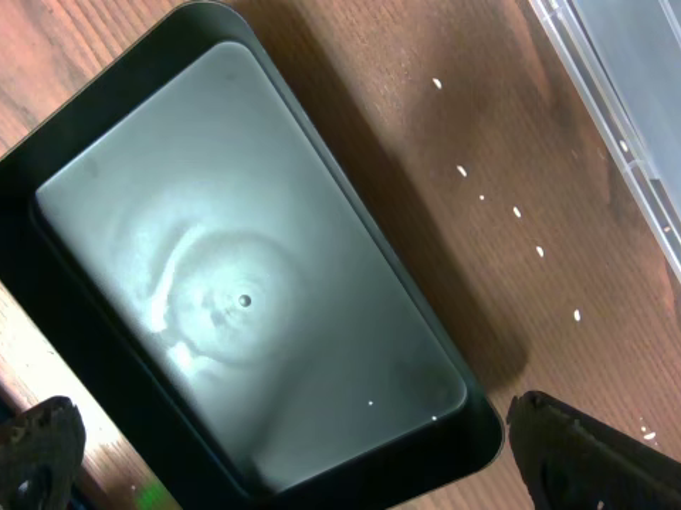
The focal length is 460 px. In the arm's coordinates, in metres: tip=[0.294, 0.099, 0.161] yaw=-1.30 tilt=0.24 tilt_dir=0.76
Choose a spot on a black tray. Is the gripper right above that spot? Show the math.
Black tray: pixel (176, 235)
Spot straight below the gripper: (324, 244)
Error right in the picture ≈ -0.087 m
Error up in the picture ≈ 0.001 m
Picture right, in the arm's axes = (cos(yaw), sin(yaw)) = (cos(-1.30), sin(-1.30)) = (0.267, -0.964)
Picture up, in the arm's axes = (-sin(yaw), cos(yaw)) = (0.964, 0.267)
Move = error right × picture right + error up × picture up = -0.087 × (0.267, -0.964) + 0.001 × (0.964, 0.267) = (-0.022, 0.084) m
Target = tip + move = (0.294, 0.099) + (-0.022, 0.084) = (0.272, 0.183) m
Distance to move = √((-0.022)² + 0.084²) = 0.087 m
Lined up (within 0.02 m)? 0.087 ≥ 0.02, so no
